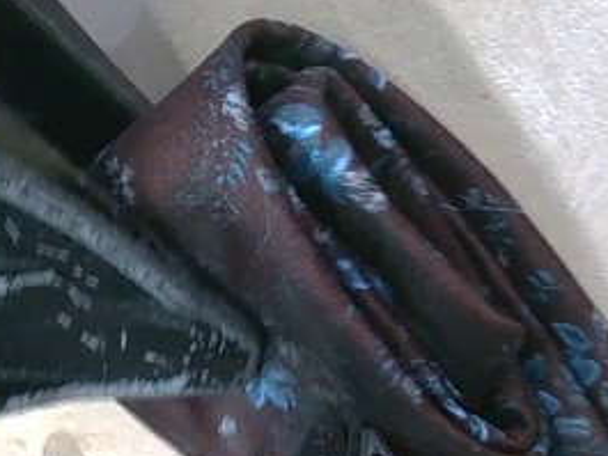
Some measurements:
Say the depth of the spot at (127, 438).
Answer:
about 19.9 centimeters
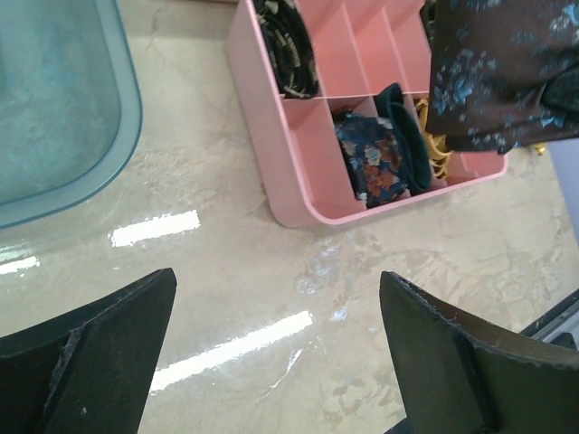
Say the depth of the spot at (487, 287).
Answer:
about 50.6 centimeters
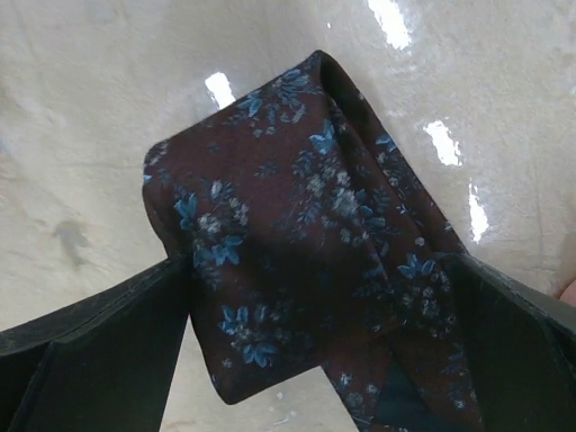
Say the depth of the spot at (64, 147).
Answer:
about 19.8 centimeters
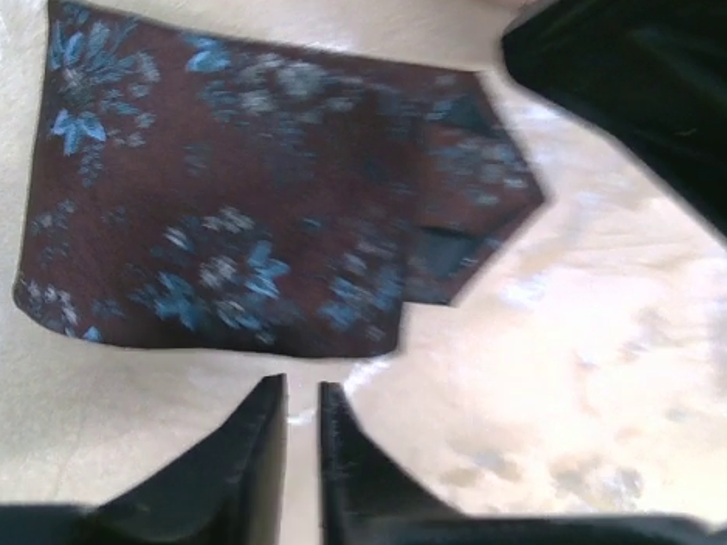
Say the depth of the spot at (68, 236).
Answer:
about 12.1 centimeters
